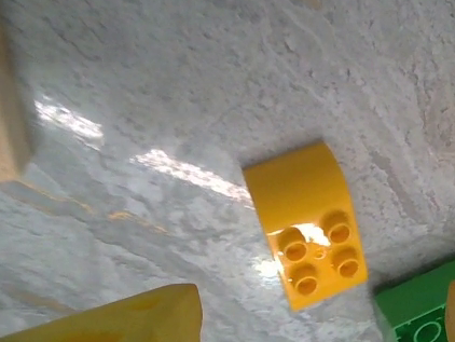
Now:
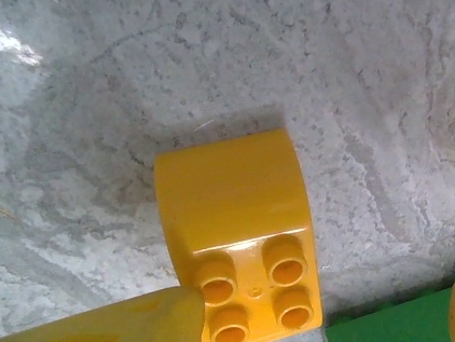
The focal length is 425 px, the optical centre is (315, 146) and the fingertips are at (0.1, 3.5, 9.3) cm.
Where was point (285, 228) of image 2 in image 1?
[334, 204]
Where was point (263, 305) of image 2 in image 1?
[326, 263]
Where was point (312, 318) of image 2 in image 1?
[360, 268]
